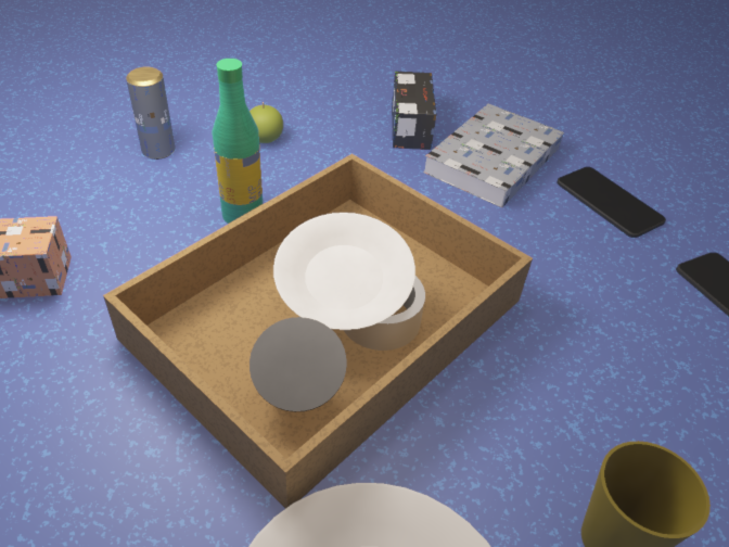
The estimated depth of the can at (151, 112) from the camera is 97.0 cm.
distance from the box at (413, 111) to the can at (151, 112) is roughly 40.2 cm
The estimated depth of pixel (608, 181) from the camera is 103.9 cm.
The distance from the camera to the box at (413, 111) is 104.6 cm.
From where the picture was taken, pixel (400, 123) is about 105.4 cm away.
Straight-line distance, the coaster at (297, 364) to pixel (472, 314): 20.4 cm.
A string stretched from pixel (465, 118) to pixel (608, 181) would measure 26.8 cm.
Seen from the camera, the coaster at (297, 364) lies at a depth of 68.5 cm.
